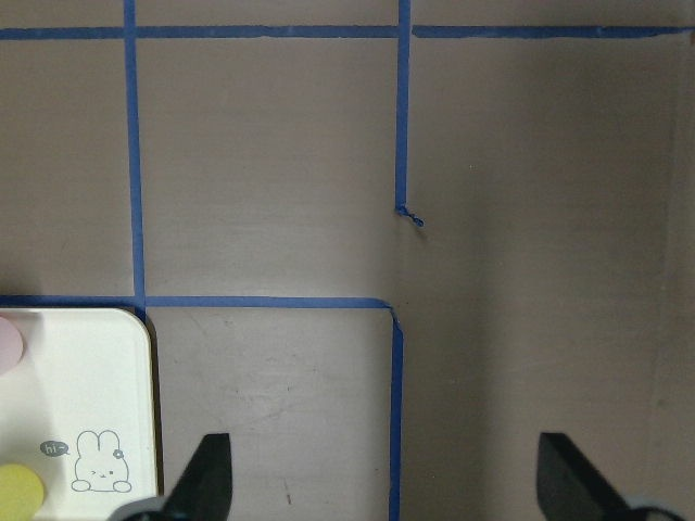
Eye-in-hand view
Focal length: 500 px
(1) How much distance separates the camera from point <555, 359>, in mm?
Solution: Roughly 466 mm from the viewpoint.
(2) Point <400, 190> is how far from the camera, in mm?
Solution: Depth: 452 mm.
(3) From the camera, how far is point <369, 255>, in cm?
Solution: 45.8 cm, roughly.
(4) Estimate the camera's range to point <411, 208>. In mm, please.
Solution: The depth is 453 mm.
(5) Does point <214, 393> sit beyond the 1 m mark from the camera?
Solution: no
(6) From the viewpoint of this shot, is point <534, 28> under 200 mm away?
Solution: no
